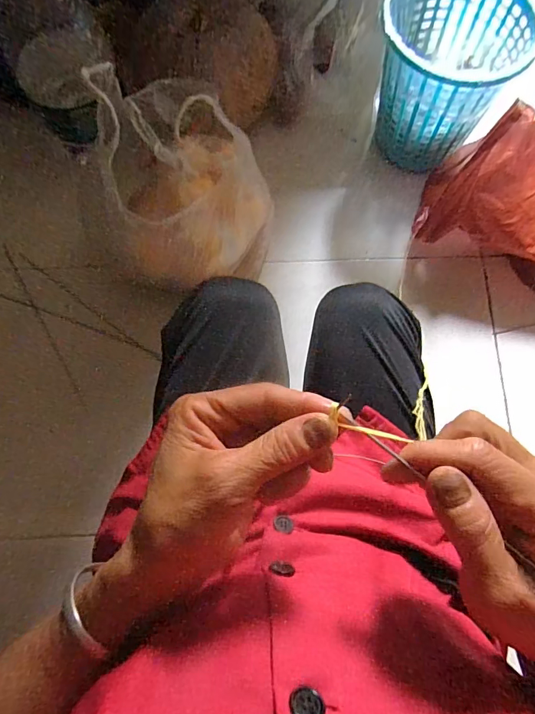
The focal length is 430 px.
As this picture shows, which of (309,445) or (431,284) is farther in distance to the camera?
(431,284)

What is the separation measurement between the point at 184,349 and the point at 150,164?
392 millimetres

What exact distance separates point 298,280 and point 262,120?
33.5 cm

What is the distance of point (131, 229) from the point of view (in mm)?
697

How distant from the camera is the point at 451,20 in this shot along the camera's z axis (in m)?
0.857

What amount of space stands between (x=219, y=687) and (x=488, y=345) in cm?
79.8

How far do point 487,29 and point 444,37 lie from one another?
0.081m

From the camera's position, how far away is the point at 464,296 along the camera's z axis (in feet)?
2.753

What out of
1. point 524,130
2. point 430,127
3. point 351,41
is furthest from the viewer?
point 351,41

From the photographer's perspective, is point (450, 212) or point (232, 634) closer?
point (232, 634)

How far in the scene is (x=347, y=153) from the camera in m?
0.978

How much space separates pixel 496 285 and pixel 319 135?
484 millimetres

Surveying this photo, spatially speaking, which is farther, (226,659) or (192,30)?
(192,30)

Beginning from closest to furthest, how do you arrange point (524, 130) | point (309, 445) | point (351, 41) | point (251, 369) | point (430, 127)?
point (309, 445) < point (251, 369) < point (524, 130) < point (430, 127) < point (351, 41)

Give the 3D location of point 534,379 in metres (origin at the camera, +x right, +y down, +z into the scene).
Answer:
(0.511, 0.044, 0.797)

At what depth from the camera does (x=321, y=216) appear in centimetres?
90.3

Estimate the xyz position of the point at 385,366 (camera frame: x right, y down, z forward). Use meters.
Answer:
(0.126, 0.011, 0.454)

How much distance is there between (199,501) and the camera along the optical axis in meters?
0.194

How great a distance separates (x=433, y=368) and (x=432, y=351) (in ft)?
0.107

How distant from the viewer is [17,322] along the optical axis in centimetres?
90.3

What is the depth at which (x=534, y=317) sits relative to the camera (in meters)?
0.820

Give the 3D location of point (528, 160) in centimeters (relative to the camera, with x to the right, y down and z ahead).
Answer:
(46.1, -34.1, 77.0)

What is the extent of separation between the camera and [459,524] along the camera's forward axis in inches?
7.07
